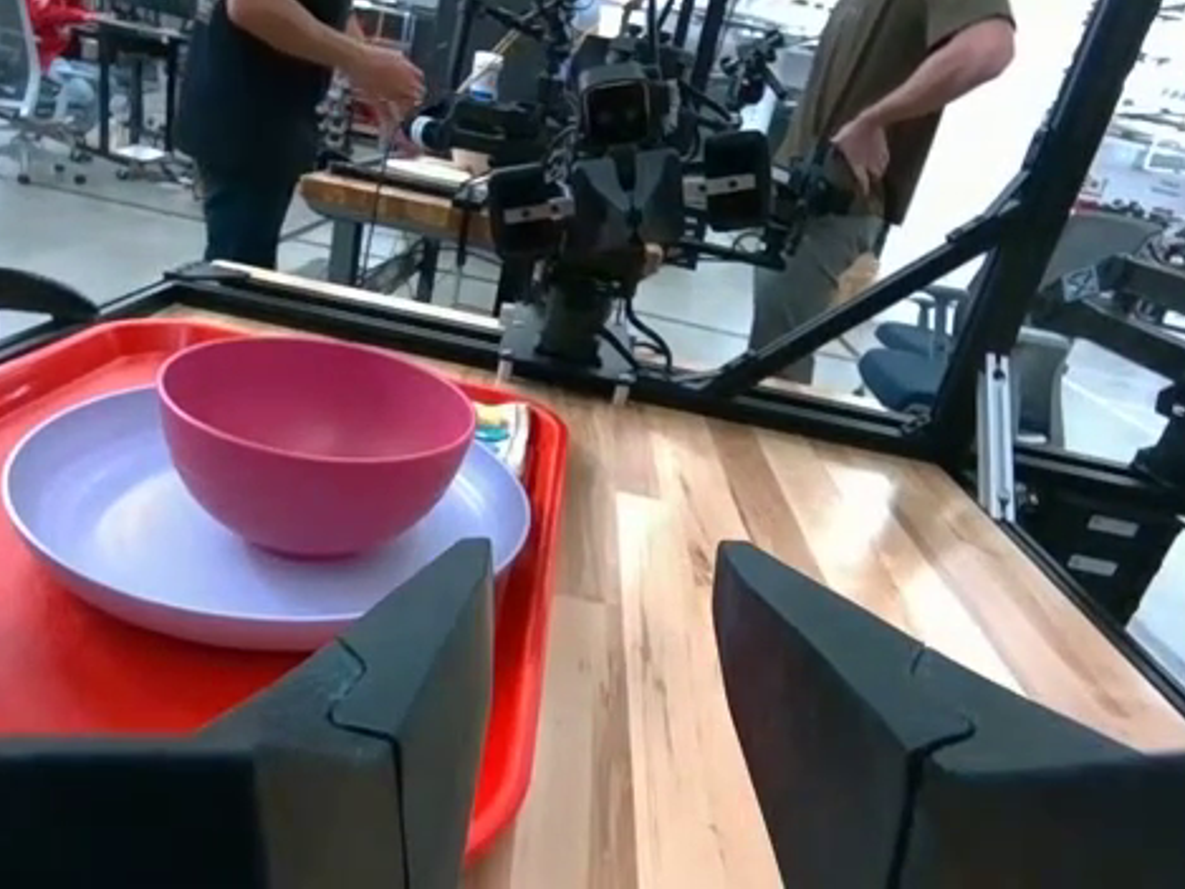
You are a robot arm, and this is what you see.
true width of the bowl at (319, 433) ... 12.6 cm
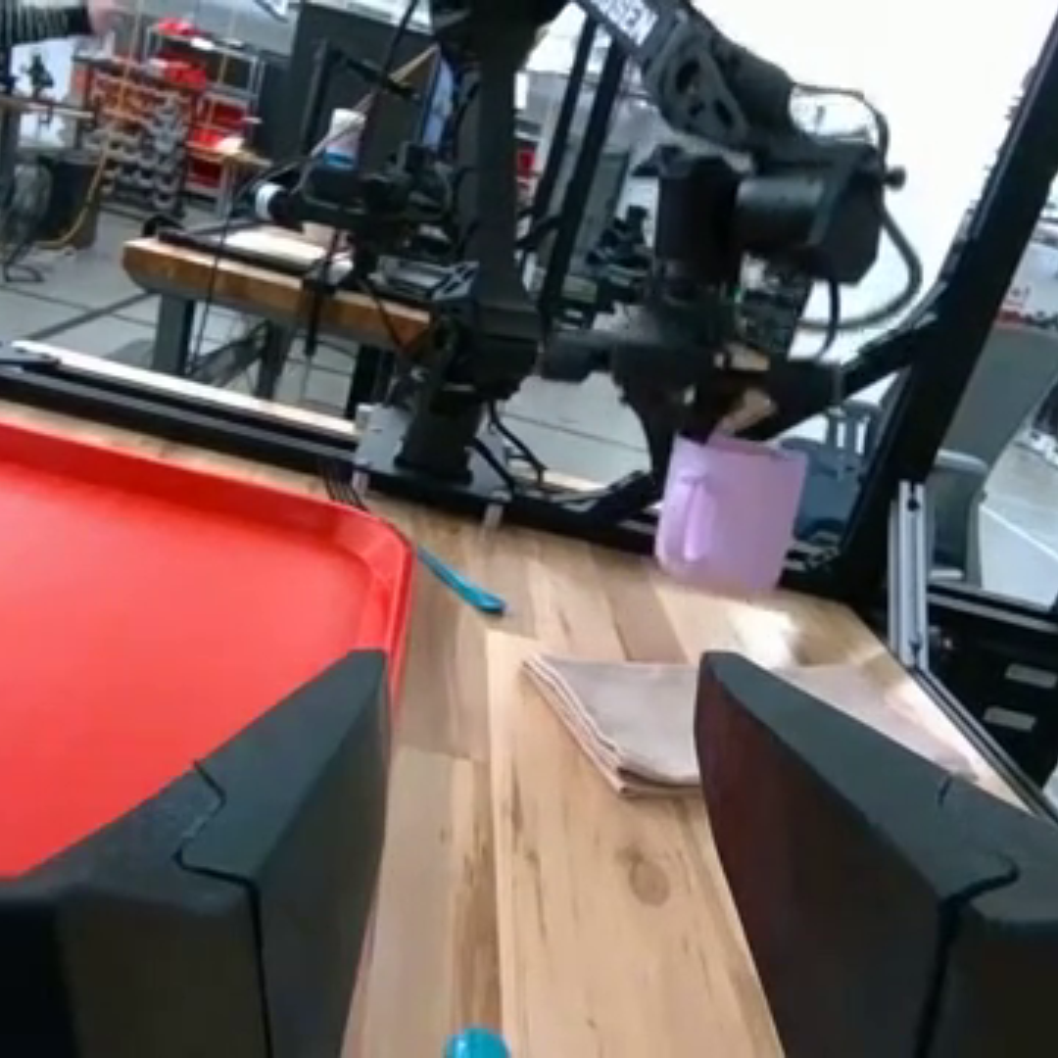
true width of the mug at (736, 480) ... 8.1 cm
